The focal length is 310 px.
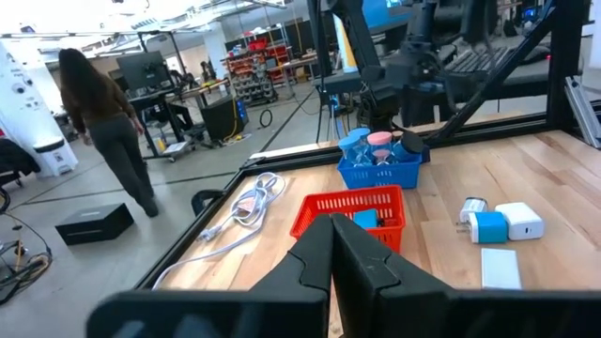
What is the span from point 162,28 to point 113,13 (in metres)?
0.732

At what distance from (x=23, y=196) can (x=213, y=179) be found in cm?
319.4

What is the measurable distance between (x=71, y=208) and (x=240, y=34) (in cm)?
335.2

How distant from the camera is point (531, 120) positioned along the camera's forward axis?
642 mm

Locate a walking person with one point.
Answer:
(103,118)

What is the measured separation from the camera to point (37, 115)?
4.348 m

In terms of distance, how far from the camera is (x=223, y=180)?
3.140m

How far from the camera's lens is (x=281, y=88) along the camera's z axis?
5.232 meters

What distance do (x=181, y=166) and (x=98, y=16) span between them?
2.834m

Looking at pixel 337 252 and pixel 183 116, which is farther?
pixel 183 116

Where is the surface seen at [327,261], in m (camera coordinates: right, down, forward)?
(0.006, 0.021, 0.070)

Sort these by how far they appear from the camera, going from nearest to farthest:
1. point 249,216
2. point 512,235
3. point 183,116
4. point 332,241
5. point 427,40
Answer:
point 332,241
point 512,235
point 427,40
point 249,216
point 183,116

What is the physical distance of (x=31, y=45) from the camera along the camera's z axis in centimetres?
455.2

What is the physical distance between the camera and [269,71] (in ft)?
16.389

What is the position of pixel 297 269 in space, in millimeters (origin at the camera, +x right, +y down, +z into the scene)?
(-1, 21, 65)

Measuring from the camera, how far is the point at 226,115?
14.463 feet

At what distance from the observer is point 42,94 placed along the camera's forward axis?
15.248 feet

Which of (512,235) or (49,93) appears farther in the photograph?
(49,93)
